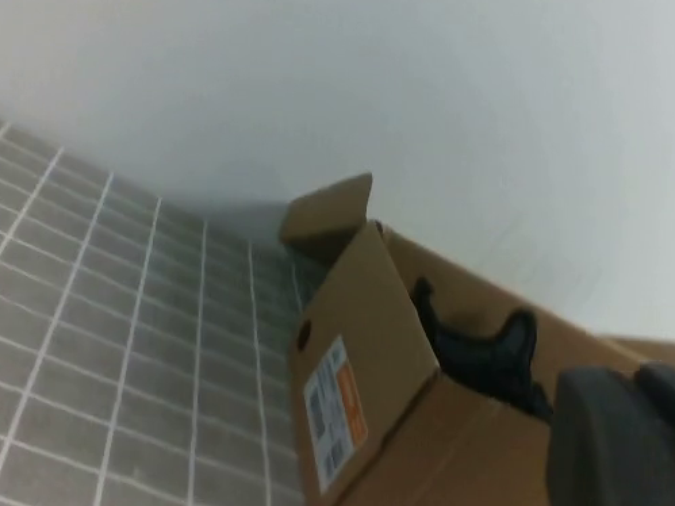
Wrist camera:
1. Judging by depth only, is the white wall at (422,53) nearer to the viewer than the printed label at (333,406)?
nope
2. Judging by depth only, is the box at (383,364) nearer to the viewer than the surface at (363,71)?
yep
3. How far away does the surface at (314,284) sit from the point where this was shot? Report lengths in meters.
Roughly 0.780 m from the viewpoint.
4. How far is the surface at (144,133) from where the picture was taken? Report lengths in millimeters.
Approximately 729 mm.
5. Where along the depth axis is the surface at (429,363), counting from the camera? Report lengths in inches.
16.4 in.
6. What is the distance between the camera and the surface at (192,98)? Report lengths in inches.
The depth is 28.2 in.
